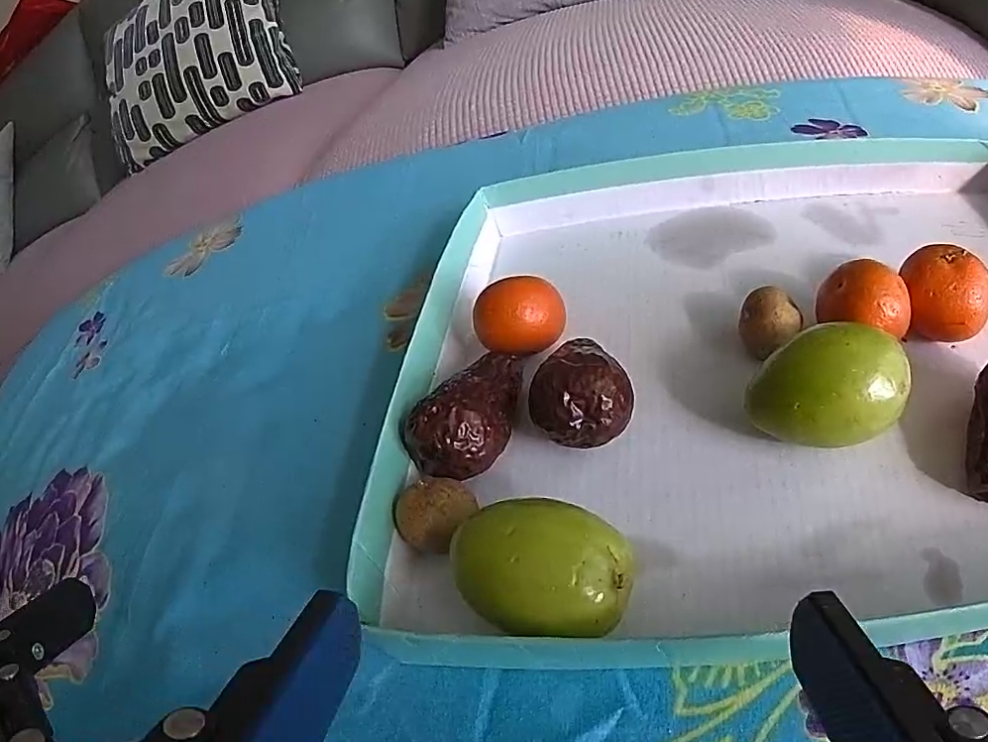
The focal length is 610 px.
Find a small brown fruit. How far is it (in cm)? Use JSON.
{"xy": [433, 512], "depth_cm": 18.5}
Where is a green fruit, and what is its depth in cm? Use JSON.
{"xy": [542, 566], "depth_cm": 14.9}
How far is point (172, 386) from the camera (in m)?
0.321
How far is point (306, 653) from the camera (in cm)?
8.8
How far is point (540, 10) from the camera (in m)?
0.665
